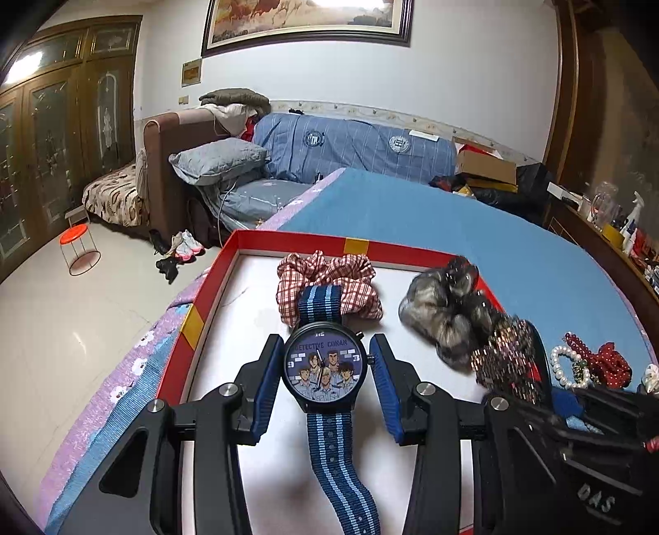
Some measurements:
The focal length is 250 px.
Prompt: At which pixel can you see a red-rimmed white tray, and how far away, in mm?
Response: (214, 288), 191 mm

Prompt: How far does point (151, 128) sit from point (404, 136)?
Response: 1614 mm

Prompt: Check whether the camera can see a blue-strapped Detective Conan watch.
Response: yes

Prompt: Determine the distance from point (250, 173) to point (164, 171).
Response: 598 mm

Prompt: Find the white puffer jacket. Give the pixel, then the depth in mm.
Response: no white puffer jacket in this image

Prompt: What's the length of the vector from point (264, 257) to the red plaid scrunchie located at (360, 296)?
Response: 119 mm

